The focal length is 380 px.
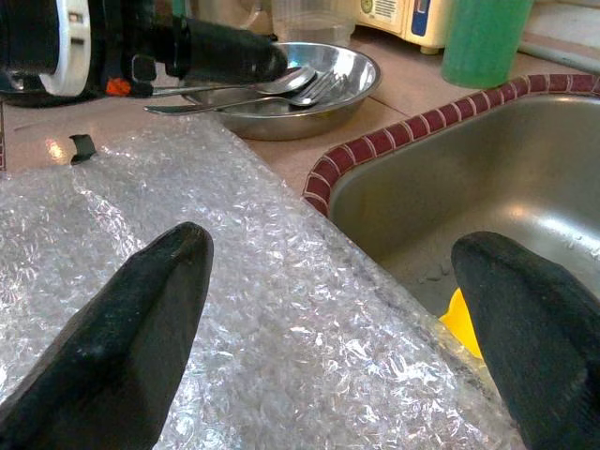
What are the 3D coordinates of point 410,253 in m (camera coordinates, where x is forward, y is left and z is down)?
(0.364, -0.106, 0.032)

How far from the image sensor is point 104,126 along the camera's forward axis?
315mm

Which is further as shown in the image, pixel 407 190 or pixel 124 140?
pixel 407 190

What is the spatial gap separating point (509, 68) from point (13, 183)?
395mm

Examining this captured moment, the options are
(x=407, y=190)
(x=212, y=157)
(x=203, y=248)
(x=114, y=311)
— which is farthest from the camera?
(x=407, y=190)

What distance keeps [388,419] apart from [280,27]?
420 millimetres

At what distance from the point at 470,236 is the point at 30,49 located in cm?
18.8

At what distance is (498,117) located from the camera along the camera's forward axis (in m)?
0.337

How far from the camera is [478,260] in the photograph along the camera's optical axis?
0.288 feet

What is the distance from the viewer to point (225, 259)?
166 mm

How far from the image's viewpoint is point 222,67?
213 mm

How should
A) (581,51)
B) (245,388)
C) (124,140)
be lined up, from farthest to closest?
(581,51) → (124,140) → (245,388)

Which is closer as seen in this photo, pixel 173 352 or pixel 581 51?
pixel 173 352

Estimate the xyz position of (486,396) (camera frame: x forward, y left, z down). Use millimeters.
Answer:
(115, -57, 54)

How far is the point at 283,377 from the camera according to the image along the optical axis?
0.124 meters

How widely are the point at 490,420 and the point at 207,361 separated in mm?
91

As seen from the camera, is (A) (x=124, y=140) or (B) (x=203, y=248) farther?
(A) (x=124, y=140)

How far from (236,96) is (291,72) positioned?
0.059 meters

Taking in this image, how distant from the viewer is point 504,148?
0.359 metres

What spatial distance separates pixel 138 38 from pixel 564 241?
0.418m

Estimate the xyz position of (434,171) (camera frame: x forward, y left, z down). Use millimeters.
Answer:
(325, -116, -43)

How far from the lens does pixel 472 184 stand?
369 millimetres

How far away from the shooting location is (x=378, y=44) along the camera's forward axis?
42.6 centimetres
